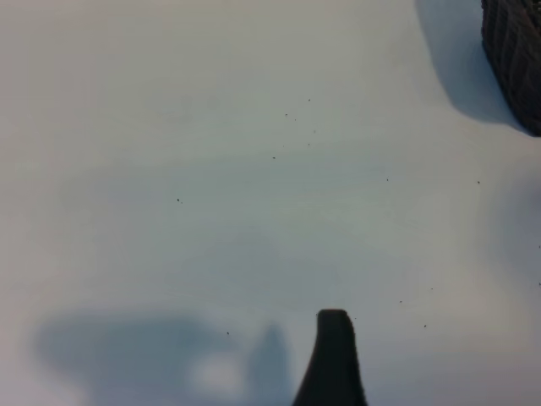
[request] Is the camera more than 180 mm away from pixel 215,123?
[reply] yes
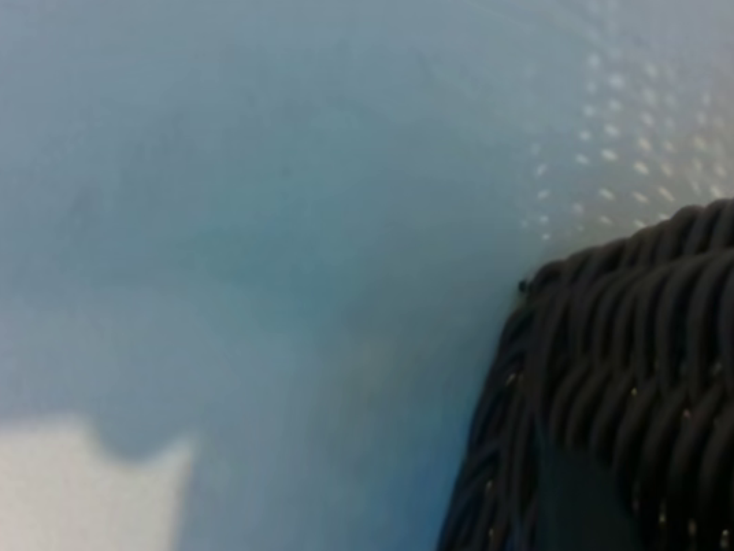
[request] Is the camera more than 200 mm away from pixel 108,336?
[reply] no
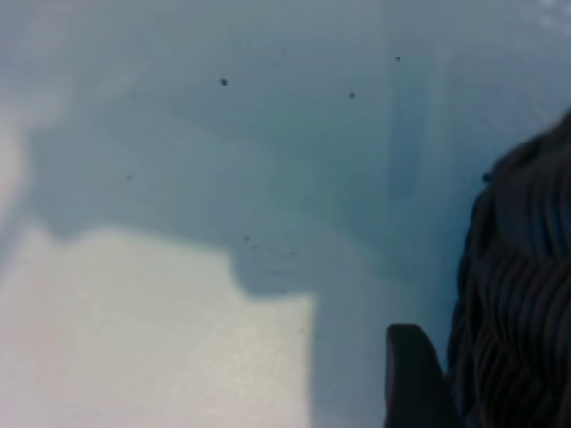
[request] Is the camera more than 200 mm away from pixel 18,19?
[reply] no
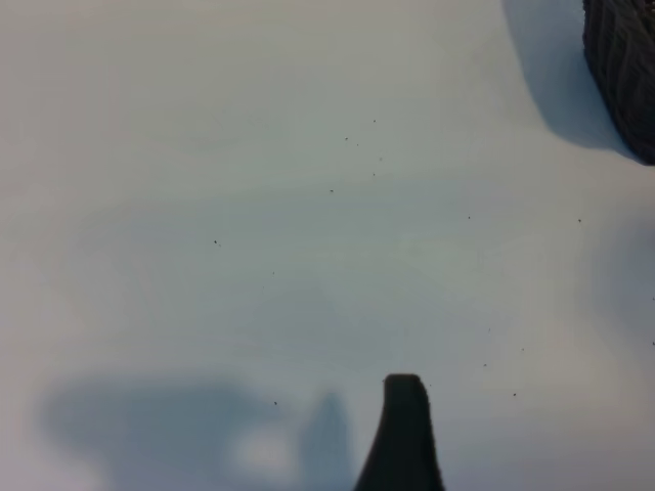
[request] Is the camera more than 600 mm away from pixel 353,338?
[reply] no
